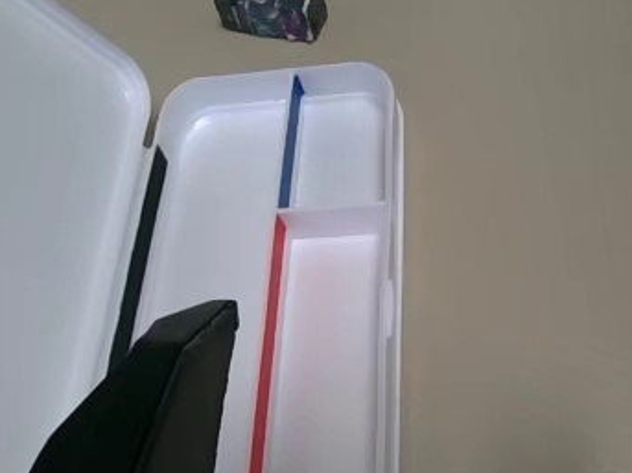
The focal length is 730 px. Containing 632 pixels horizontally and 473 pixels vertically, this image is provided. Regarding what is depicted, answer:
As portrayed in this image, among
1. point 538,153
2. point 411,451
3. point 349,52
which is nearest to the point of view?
point 411,451

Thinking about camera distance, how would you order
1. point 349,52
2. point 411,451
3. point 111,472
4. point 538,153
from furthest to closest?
point 349,52, point 538,153, point 411,451, point 111,472

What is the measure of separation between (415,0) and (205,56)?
0.286 ft

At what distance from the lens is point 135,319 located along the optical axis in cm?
23.6

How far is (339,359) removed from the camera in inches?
8.46

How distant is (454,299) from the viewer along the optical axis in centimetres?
22.2

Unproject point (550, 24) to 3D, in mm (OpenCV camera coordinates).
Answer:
(88, -79, 274)

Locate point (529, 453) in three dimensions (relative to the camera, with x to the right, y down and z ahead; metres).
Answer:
(0.058, 0.059, 0.190)

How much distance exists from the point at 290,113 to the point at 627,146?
0.116 meters

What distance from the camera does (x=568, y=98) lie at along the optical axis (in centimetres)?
25.4

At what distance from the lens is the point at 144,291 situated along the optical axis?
24.2 centimetres

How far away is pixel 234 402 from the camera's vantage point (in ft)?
0.707

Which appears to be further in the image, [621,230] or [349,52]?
[349,52]

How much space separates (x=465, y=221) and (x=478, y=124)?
4.1 cm

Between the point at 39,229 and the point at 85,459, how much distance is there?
16.2 centimetres

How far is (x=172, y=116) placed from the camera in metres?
0.275

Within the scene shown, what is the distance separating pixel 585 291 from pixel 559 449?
0.050 meters

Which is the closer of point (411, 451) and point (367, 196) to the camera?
point (411, 451)

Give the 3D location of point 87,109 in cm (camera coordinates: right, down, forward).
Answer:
(-7.6, -4.2, 25.9)

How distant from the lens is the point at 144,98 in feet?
0.897

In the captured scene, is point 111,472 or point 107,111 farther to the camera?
point 107,111

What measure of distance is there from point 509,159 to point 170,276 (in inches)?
4.72

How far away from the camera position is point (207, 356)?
0.108m
